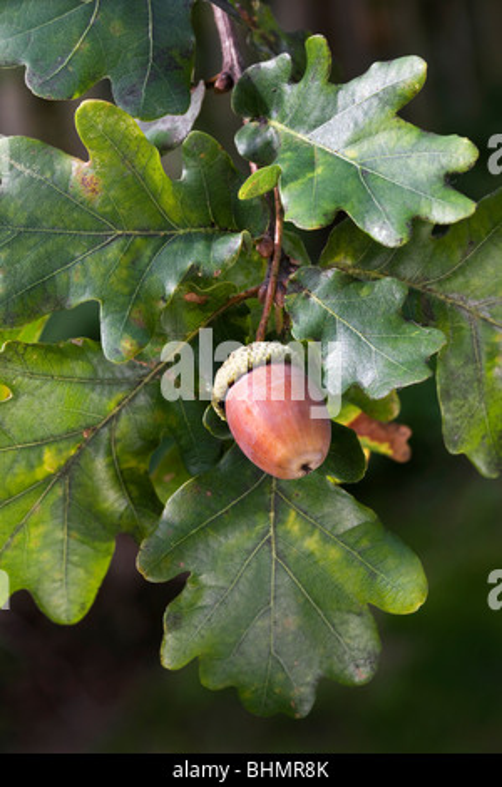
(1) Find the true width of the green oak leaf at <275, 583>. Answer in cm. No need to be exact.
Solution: 5
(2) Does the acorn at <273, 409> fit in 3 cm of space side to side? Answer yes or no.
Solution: Yes.
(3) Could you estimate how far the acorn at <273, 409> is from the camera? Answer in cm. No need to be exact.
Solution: 26
